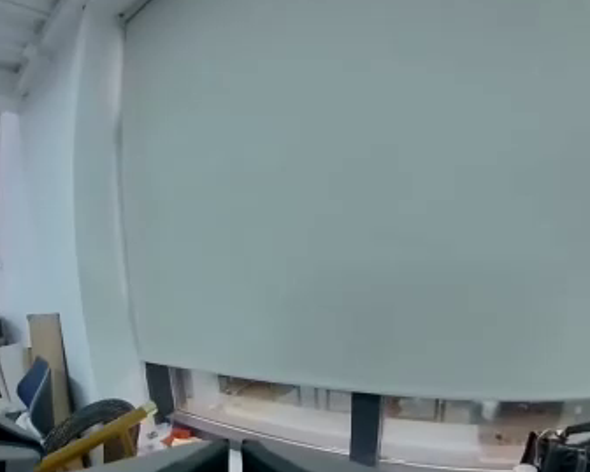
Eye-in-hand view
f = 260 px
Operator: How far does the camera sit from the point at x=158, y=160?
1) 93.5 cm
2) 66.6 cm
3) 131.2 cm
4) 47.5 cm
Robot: 1) 93.5 cm
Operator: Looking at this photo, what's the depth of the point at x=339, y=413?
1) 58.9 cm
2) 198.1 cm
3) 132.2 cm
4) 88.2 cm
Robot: 4) 88.2 cm
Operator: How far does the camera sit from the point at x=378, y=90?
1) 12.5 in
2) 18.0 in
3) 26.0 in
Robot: 3) 26.0 in
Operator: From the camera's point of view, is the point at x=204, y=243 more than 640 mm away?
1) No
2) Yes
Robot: 2) Yes
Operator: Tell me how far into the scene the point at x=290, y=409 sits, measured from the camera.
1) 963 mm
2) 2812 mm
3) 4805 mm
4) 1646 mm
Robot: 1) 963 mm
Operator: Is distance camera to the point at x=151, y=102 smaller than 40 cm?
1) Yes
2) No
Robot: 2) No
